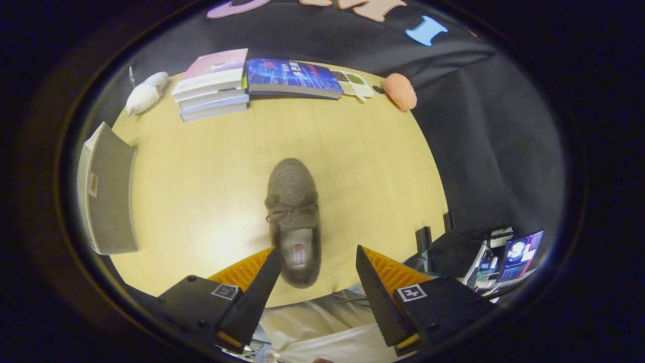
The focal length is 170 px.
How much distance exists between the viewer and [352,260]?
29.2 centimetres

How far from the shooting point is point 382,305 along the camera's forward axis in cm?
6.2

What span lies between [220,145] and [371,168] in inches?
13.32

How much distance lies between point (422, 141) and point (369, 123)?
0.239 m

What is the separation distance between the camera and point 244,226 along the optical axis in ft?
0.836

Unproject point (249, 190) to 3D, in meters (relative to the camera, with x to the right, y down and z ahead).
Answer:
(-0.131, 0.017, 0.278)

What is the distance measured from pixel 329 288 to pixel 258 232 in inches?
7.19

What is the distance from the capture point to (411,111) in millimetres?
893

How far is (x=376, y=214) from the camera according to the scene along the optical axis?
1.135 feet

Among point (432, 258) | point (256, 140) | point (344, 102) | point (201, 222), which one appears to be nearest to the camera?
point (201, 222)

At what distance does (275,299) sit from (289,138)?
1.206 ft

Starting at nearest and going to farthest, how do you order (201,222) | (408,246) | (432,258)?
(201,222)
(408,246)
(432,258)

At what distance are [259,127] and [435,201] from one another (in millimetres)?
546

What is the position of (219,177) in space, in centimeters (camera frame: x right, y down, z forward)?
(-19.0, -1.0, 26.6)

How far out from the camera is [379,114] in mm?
471

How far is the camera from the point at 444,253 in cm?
97.1

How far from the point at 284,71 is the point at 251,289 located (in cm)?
48.2

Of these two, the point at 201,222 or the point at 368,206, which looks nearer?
the point at 201,222

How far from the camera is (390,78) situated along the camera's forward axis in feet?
1.585

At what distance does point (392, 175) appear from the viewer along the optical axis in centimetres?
39.6

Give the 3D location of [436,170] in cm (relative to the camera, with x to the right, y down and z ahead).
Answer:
(40.8, -5.1, 49.9)

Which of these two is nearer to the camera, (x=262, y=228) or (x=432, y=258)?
(x=262, y=228)

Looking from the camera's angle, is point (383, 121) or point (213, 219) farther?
point (383, 121)
